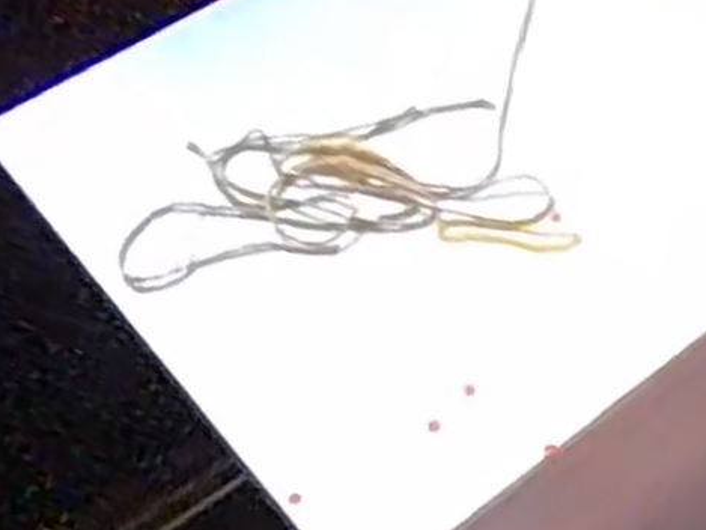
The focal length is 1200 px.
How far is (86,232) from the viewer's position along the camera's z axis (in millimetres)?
506

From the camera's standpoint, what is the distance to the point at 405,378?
440 millimetres

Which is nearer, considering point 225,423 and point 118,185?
point 225,423

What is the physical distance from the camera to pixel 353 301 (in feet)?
1.532

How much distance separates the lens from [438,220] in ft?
1.590

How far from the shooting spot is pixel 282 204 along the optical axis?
504mm

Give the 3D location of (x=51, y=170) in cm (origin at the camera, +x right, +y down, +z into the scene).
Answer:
(-12.8, -4.0, 53.1)

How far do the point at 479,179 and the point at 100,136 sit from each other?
0.554 ft

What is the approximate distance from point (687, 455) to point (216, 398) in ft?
0.557

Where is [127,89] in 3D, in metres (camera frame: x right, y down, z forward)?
(-0.101, -0.079, 0.553)

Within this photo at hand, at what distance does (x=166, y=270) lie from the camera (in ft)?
1.602

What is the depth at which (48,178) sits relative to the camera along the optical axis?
1.740 ft

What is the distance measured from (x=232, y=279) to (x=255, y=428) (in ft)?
0.236

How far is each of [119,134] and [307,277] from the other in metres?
0.119

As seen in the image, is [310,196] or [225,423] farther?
[310,196]

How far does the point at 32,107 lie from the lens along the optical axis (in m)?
0.554

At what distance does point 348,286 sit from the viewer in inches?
18.59

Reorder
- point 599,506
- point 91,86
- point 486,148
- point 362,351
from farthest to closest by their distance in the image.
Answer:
1. point 91,86
2. point 486,148
3. point 362,351
4. point 599,506

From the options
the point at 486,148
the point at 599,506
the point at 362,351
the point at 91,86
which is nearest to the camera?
the point at 599,506

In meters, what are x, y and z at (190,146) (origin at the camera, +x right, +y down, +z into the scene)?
(-0.070, -0.052, 0.534)

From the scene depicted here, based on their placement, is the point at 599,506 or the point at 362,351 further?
the point at 362,351

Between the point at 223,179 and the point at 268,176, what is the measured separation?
0.020 metres

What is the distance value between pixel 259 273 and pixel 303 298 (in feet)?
0.074
